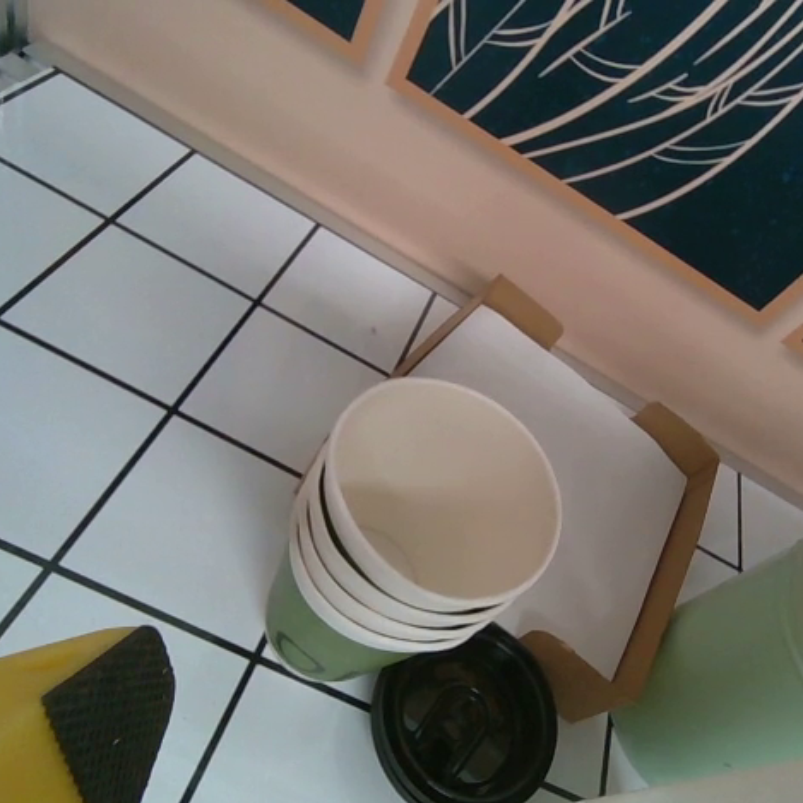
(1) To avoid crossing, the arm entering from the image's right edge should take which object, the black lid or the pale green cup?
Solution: the pale green cup
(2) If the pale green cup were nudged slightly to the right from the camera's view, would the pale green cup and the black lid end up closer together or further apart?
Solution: further apart
